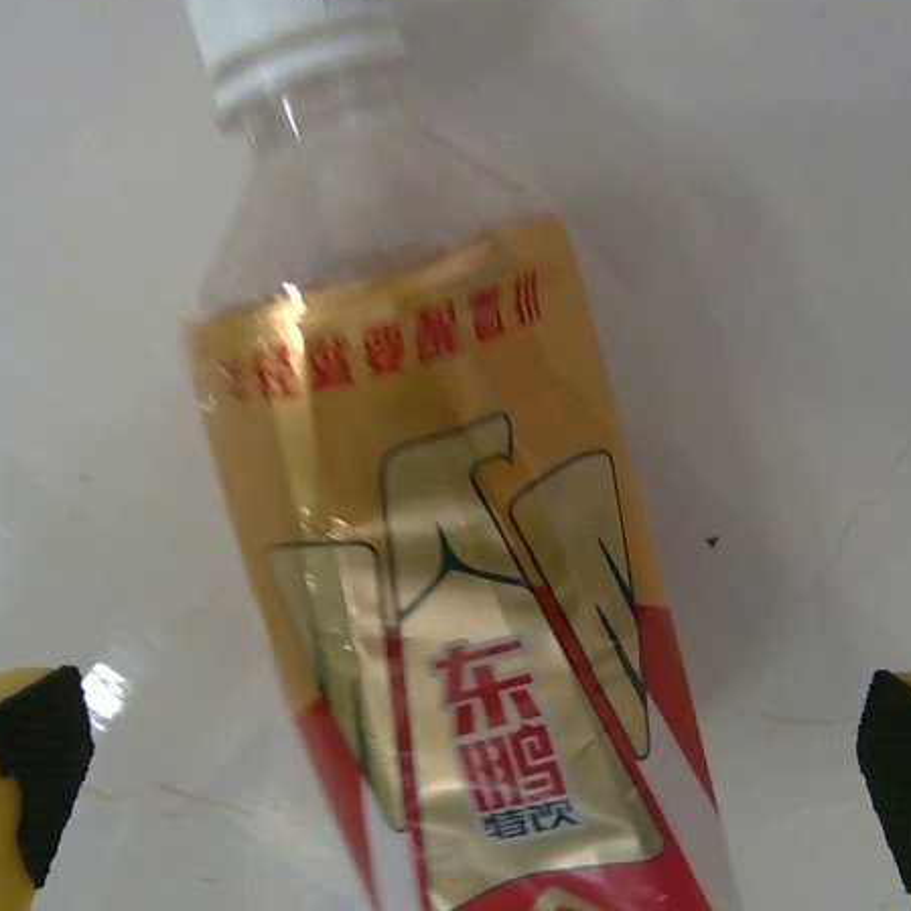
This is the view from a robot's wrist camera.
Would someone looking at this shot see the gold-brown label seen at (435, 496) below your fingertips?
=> no
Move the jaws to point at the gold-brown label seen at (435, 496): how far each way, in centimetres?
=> left: 0.6 centimeters, then up: 1.4 centimeters
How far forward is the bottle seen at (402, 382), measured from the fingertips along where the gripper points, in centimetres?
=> approximately 2.8 centimeters
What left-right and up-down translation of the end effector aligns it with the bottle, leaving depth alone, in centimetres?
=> left: 1.0 centimeters, then up: 3.0 centimeters
